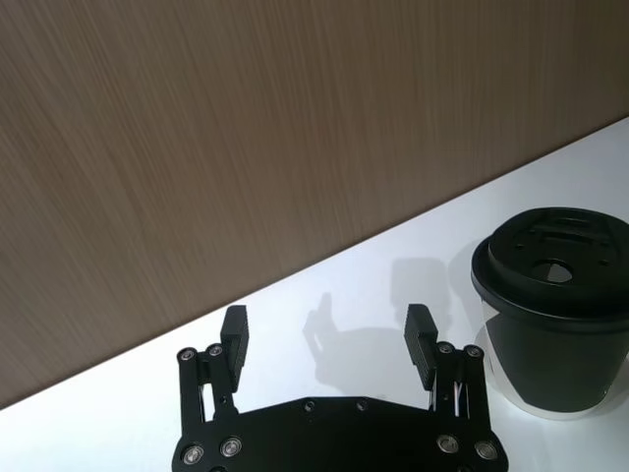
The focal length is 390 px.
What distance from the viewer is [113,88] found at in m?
0.290

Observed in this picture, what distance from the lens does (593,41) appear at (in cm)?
51.3

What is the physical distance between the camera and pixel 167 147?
1.058ft

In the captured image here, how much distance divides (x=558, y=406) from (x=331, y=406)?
17.6cm

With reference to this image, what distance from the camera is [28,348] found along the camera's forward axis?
33.2cm

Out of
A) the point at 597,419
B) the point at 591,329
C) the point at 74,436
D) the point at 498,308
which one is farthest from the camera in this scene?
the point at 74,436

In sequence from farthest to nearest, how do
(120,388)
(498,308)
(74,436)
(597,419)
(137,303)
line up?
(137,303) → (120,388) → (74,436) → (597,419) → (498,308)

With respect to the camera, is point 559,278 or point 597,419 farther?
point 597,419

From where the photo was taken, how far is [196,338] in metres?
0.370

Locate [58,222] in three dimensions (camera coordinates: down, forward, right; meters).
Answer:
(-0.012, 0.306, -0.204)

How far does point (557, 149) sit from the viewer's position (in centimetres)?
56.8

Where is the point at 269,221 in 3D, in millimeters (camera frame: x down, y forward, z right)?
(-17, 393, -44)

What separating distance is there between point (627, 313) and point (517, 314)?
4.5 centimetres

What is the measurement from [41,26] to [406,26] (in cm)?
30.9

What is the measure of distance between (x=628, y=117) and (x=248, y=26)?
631mm

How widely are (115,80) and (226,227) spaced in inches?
6.01

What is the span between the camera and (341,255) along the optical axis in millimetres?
443

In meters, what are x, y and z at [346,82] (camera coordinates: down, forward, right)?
(-0.152, 0.375, 0.032)

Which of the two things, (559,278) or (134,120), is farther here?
(134,120)

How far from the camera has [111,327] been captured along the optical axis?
0.359 metres

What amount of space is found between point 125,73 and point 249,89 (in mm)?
98

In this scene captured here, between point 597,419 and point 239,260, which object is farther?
point 239,260

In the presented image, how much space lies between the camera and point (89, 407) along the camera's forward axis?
322 millimetres
